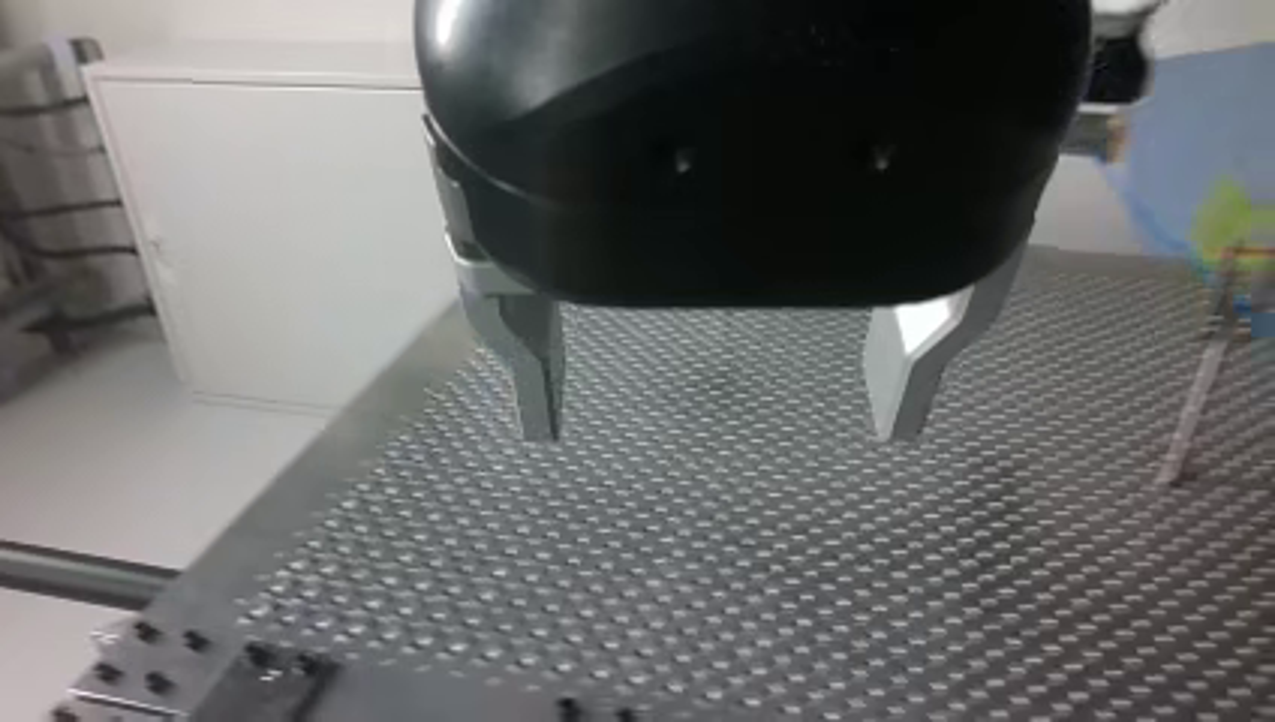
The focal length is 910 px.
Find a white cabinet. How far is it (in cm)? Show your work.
Pixel: (284, 227)
Edge pixels: (243, 43), (312, 407)
Apparent size = √((312 - 243)² + (407 - 43)²) = 370 px
Real size ≈ 73.8 cm
Distance from the camera = focal length · real size / apparent size = 910 · 73.8 / 370 = 181.5 cm
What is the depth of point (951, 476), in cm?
62.2
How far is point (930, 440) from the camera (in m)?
0.657
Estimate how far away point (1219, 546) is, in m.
0.559
